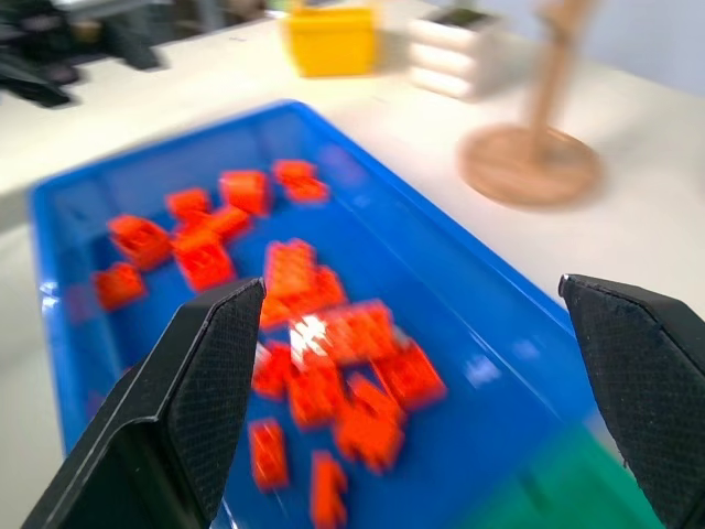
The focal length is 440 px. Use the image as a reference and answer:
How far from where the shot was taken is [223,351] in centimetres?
7.5

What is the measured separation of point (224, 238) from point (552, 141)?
1.063 feet

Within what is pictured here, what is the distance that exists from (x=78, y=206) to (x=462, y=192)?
0.322m

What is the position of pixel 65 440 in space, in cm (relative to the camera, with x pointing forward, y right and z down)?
(19.0, -12.6, 7.8)

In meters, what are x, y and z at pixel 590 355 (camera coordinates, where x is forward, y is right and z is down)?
(0.090, 0.051, 0.019)

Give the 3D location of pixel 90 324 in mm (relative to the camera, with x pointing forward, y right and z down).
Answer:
(284, -170, 40)

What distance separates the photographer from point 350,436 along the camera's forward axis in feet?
0.727

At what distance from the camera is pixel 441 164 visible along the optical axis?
1.398 feet

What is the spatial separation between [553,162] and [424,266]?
19.5 centimetres

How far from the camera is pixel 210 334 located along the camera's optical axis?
7.1cm

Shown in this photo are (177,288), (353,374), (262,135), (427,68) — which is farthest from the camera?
(427,68)

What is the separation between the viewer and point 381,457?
216mm

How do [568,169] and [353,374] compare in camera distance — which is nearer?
[353,374]

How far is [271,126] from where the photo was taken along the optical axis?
39.8 centimetres

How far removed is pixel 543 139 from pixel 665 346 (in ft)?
1.245

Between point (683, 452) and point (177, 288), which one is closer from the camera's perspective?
point (683, 452)

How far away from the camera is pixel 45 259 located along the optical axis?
10.89 inches

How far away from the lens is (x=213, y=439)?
69 millimetres

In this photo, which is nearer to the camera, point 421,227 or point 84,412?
point 84,412

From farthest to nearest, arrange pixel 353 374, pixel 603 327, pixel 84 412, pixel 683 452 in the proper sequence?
pixel 353 374 > pixel 84 412 > pixel 603 327 > pixel 683 452

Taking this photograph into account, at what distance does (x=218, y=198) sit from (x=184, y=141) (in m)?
0.056

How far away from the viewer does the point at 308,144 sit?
0.401 metres

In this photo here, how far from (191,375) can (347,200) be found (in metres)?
0.317
